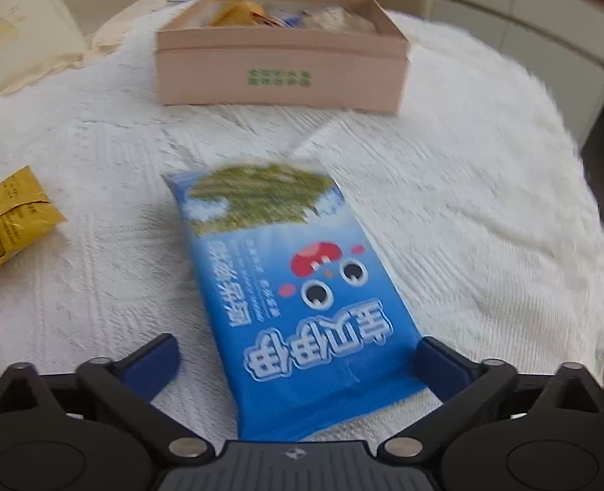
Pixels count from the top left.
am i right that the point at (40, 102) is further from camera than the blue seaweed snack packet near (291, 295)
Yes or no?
yes
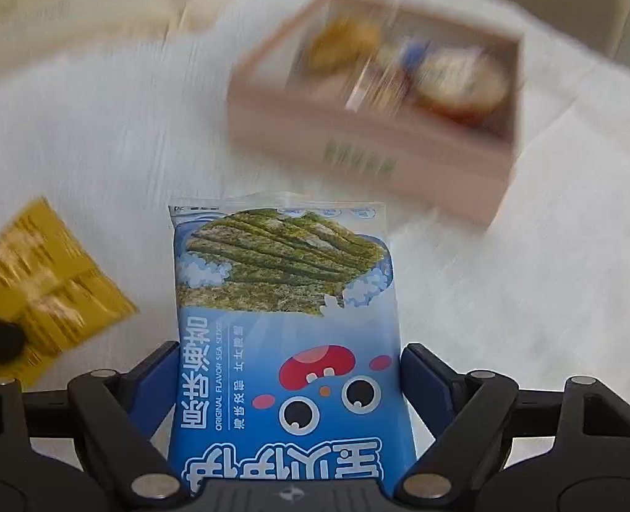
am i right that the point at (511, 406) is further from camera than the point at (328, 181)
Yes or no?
no
